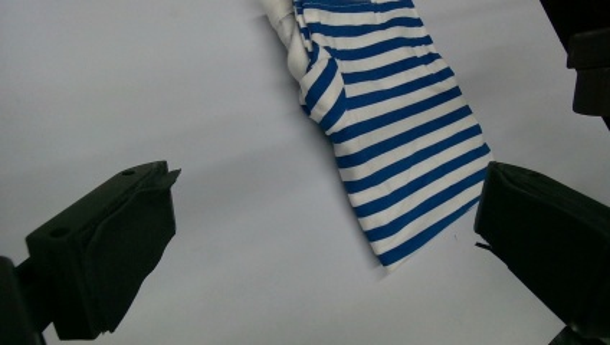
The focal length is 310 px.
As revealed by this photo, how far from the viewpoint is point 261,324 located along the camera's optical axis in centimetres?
19.2

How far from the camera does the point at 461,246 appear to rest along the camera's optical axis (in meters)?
0.26

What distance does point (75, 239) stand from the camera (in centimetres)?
5.6

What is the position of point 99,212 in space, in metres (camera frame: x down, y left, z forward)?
(0.008, 0.042, 0.063)

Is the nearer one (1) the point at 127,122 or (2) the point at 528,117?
(1) the point at 127,122

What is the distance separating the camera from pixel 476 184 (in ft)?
0.85

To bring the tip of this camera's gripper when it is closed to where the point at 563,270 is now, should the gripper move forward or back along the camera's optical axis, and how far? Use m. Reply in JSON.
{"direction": "back", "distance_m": 0.044}

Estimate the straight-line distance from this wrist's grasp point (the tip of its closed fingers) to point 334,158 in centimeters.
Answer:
12.4

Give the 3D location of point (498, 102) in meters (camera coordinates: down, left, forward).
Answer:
(-0.071, -0.195, 0.314)

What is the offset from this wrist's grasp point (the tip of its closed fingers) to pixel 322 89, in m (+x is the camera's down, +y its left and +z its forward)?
(-0.057, -0.002, 0.094)

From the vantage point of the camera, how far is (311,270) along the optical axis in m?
0.21

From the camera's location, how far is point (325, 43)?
0.21 meters

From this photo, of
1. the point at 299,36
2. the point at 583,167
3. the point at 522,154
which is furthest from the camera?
the point at 583,167

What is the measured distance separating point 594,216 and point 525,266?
19 millimetres

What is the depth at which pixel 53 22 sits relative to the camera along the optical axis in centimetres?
18.7

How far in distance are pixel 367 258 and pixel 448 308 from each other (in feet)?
0.26

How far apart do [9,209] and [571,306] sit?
0.23m

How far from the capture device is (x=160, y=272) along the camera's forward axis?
17.9cm

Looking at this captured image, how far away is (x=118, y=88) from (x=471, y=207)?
283mm

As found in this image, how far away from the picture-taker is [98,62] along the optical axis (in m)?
0.19

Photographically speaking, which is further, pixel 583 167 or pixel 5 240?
pixel 583 167

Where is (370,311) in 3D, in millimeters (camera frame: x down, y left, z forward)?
(97, -46, 218)

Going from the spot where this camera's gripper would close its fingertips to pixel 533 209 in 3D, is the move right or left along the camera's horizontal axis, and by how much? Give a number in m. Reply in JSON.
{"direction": "right", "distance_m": 0.044}

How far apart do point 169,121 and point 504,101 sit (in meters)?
0.32

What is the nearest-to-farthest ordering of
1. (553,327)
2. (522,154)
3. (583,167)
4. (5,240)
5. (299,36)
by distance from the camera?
1. (5,240)
2. (299,36)
3. (553,327)
4. (522,154)
5. (583,167)

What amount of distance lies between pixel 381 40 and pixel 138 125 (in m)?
0.19

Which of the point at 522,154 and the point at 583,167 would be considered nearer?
the point at 522,154
